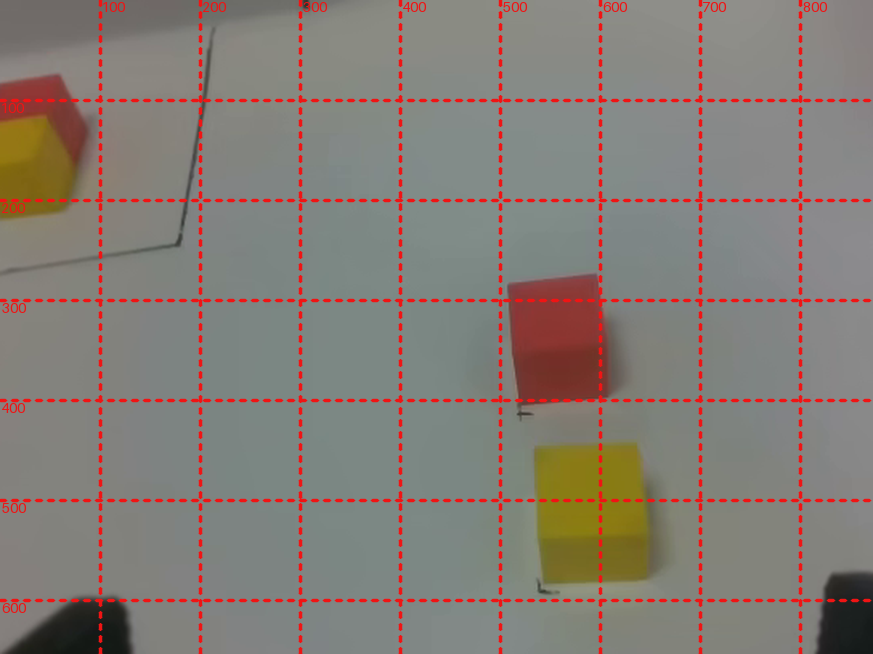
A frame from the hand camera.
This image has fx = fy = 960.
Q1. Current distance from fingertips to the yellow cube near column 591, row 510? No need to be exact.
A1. 10 in

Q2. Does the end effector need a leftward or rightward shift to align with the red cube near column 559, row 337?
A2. right

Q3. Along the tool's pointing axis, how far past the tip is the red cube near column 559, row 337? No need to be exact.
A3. 11 in

